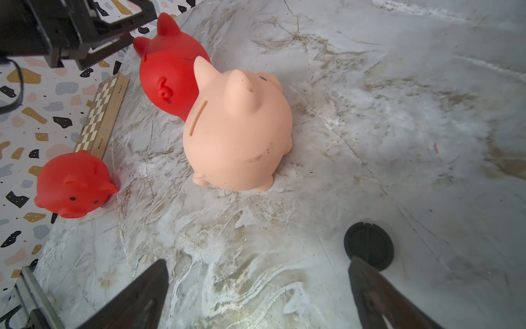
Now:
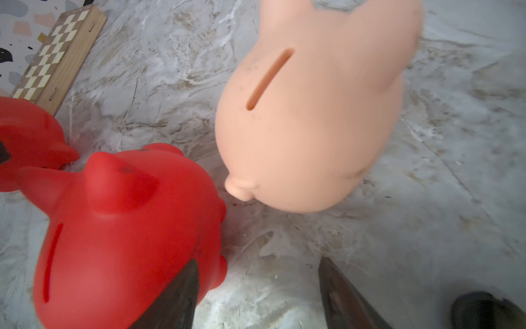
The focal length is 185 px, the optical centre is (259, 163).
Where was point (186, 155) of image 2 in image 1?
[187, 170]
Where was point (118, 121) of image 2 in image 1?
[143, 154]
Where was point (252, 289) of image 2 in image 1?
[231, 250]
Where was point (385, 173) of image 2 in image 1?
[309, 156]
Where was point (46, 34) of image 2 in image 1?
[91, 100]
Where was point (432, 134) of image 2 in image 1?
[338, 122]
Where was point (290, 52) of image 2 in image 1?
[206, 102]
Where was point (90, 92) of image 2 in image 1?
[123, 136]
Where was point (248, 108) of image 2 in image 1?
[190, 135]
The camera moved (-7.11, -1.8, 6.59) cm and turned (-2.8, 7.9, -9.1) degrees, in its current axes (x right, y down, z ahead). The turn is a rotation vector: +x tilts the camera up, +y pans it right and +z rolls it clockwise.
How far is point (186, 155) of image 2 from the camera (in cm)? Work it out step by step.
Match in image 1: (187, 170)
Lens distortion: small
Corrected for the turn = (187, 170) rotated by (2.8, -7.9, 9.1) degrees = (156, 147)
Disparity in x = 156 - 186 = -30 px
Pixels from centre = 156 - 259 = -103 px
Depth = (focal length * move right - pixels from centre * move ahead) / disparity = (185 * (-7.11) - (-103) * 6.59) / (-30) = (-1315.35 - (-678.77)) / (-30) = -636.58 / (-30) = 21.2 cm
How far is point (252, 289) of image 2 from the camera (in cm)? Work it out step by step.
Match in image 1: (231, 250)
Lens distortion: small, but non-square pixels can throw off triangulation
Estimated depth ≈ 14.9 cm
